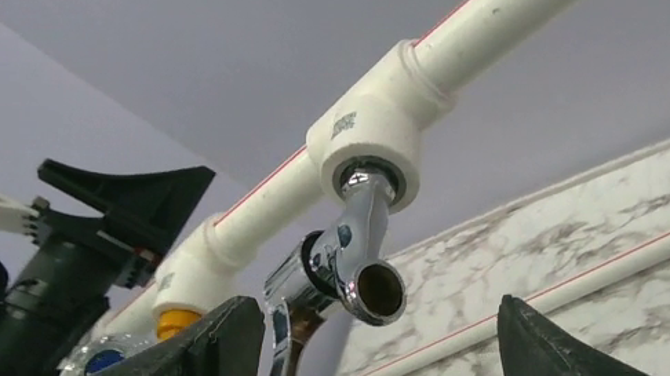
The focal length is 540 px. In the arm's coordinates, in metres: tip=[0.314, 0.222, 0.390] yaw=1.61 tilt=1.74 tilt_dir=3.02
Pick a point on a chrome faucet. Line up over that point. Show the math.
Chrome faucet: at (334, 272)
Where the gripper would land: (377, 312)
Error right in the picture ≈ -0.013 m
Error up in the picture ≈ 0.023 m
Picture right, in the arm's axes = (cos(yaw), sin(yaw)) = (cos(1.61), sin(1.61)) = (-0.039, 0.999)
Picture up, in the arm's axes = (-sin(yaw), cos(yaw)) = (-0.999, -0.039)
Move = error right * picture right + error up * picture up = -0.013 * (-0.039, 0.999) + 0.023 * (-0.999, -0.039) = (-0.022, -0.014) m
Target = tip + move = (0.314, 0.222) + (-0.022, -0.014) = (0.292, 0.208) m
Distance to move = sqrt((-0.022)^2 + (-0.014)^2) = 0.026 m
Already lined up (within 0.02 m)? 0.026 >= 0.02, so no
